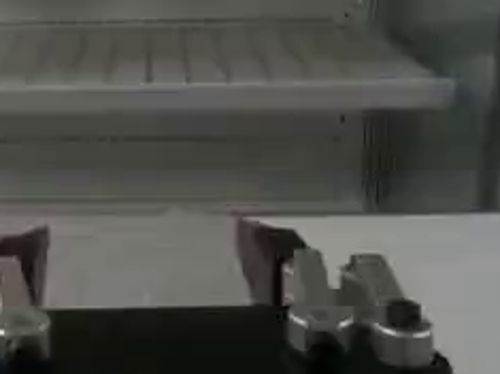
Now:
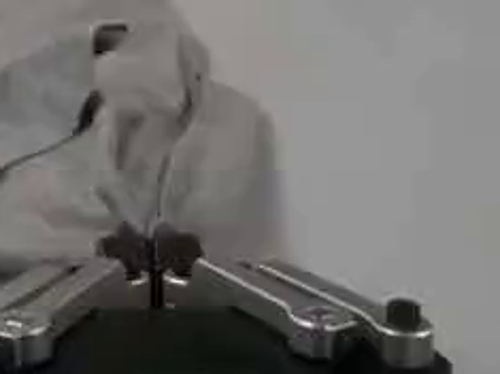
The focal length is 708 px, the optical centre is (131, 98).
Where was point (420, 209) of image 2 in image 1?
out of view
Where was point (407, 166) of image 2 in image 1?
out of view
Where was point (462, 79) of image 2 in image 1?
out of view
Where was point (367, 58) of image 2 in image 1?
out of view
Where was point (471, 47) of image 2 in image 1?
out of view
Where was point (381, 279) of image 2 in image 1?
out of view
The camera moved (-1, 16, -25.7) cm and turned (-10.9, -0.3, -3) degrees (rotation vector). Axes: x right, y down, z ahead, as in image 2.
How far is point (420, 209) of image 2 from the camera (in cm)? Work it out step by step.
Match in image 1: out of view, so can't triangulate
Estimated depth ≈ 32.0 cm
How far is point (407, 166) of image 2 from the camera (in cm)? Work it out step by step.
Match in image 1: out of view, so can't triangulate
Estimated depth ≈ 35.1 cm
